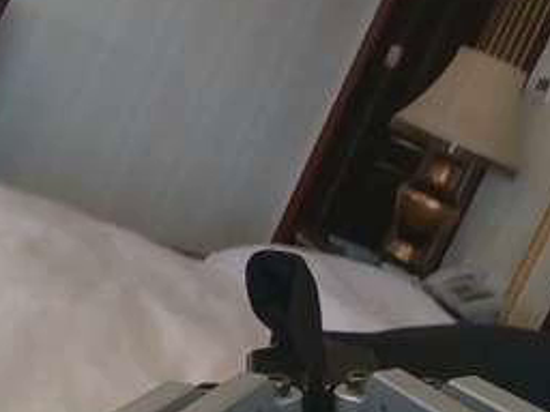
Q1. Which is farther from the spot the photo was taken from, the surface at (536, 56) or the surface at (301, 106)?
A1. The surface at (301, 106).

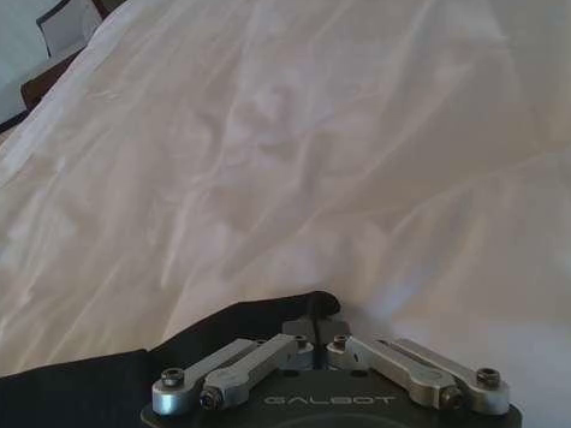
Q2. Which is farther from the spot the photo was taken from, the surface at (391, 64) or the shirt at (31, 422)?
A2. The surface at (391, 64).

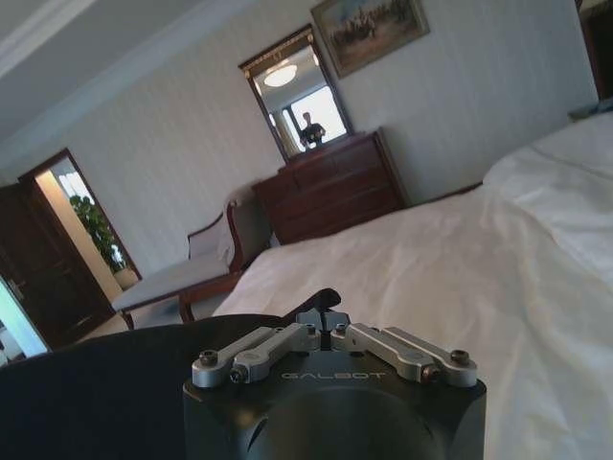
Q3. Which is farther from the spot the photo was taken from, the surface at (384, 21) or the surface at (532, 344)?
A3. The surface at (384, 21).

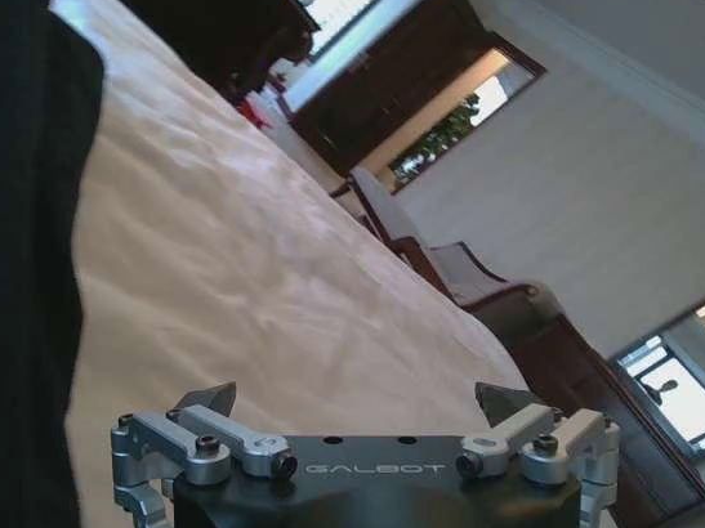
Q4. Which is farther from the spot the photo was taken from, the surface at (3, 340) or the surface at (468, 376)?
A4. The surface at (468, 376).

